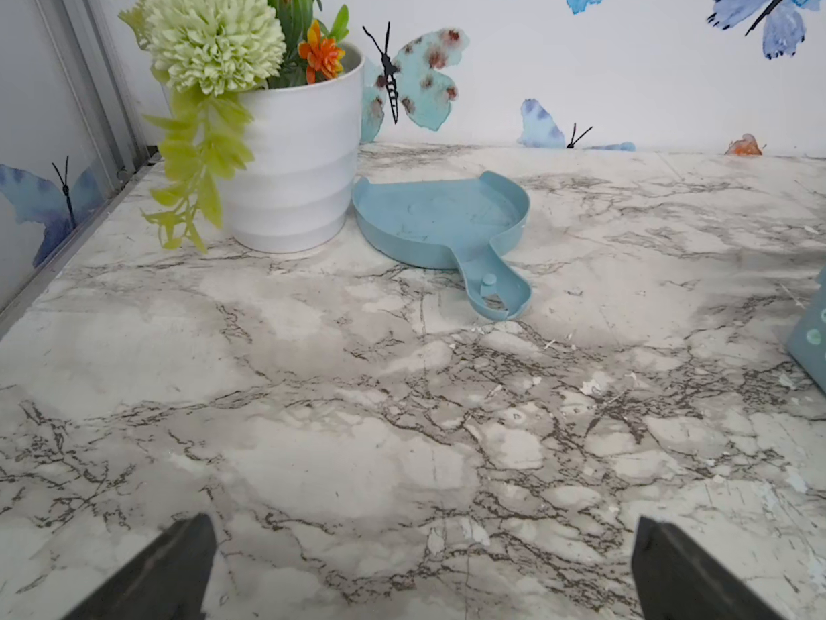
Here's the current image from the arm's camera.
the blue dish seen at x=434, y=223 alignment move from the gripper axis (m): 0.012 right, 0.037 down
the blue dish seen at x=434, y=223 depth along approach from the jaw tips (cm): 28.4
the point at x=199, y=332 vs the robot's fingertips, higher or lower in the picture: higher
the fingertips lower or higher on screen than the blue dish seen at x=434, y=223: lower
